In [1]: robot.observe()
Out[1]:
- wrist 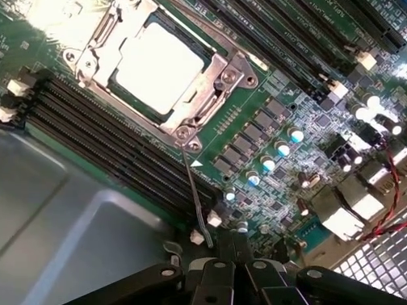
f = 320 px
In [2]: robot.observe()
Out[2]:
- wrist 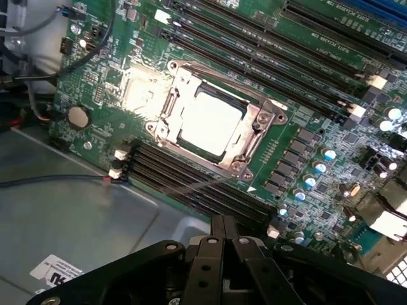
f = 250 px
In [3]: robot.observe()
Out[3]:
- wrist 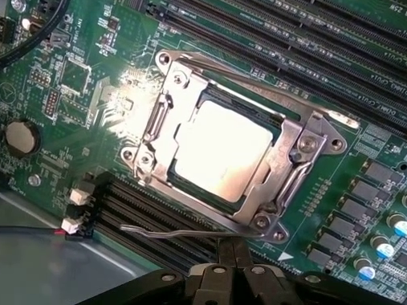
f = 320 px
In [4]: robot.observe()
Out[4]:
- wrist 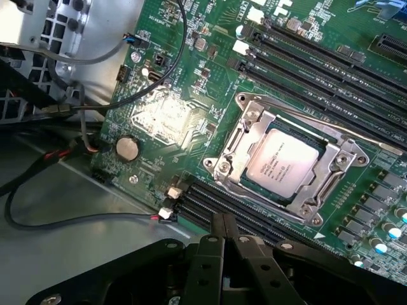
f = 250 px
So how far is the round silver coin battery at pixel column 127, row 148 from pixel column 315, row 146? roughly 14.7 cm
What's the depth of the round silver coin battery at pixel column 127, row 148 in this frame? roughly 21.1 cm
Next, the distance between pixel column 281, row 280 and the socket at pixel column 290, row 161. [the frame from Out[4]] roughly 11.4 cm
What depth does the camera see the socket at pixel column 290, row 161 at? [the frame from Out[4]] roughly 18.0 cm
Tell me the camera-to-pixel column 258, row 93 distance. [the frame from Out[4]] roughly 18.1 cm
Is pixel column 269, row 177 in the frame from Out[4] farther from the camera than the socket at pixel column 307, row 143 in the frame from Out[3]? yep
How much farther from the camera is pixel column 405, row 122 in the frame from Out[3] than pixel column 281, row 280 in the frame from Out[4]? 6.2 cm
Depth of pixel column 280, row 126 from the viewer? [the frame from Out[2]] roughly 19.7 cm
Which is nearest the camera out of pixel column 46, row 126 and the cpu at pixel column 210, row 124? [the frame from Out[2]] the cpu at pixel column 210, row 124
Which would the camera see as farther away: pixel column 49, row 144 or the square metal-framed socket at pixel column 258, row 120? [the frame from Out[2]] pixel column 49, row 144
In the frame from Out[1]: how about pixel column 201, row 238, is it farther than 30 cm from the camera nope
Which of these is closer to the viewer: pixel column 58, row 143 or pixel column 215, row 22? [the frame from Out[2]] pixel column 215, row 22
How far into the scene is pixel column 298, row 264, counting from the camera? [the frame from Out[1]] roughly 22.8 cm
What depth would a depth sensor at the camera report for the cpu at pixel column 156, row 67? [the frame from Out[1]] roughly 18.7 cm
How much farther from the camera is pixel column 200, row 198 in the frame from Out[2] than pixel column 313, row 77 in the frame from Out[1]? 4.2 cm
